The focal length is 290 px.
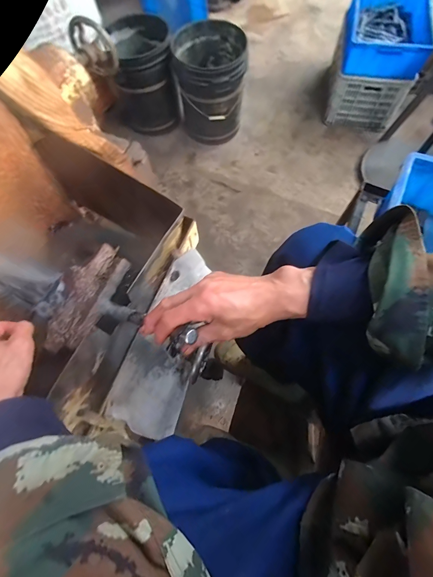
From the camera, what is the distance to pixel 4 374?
0.304 meters

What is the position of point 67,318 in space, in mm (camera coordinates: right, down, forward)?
(-215, 44, 414)

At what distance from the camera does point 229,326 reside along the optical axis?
0.311 metres

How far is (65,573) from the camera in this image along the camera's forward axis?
0.195 metres

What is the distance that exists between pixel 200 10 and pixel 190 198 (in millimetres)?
1284

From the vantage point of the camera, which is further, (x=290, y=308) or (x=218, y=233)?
(x=218, y=233)

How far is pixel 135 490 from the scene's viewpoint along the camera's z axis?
0.261 m

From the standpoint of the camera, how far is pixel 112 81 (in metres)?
1.525

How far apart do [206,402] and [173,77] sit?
1.678m

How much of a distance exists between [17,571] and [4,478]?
0.065 meters

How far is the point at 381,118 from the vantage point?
1.659 m

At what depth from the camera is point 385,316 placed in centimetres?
25.7

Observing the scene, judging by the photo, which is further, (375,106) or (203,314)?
(375,106)

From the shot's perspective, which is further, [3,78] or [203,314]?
[3,78]

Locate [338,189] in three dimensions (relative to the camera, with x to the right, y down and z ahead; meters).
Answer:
(0.666, -0.545, 1.567)

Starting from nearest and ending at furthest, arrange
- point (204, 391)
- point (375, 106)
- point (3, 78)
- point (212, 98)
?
point (3, 78) → point (204, 391) → point (212, 98) → point (375, 106)

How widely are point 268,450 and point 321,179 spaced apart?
1.419 meters

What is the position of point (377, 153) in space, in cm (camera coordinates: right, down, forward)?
(86.1, -72.4, 153.5)

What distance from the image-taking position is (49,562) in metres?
0.201

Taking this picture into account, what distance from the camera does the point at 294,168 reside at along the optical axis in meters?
1.602

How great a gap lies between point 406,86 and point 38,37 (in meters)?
1.794

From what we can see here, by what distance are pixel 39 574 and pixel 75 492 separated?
0.047 meters

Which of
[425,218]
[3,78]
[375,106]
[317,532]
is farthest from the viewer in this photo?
[375,106]
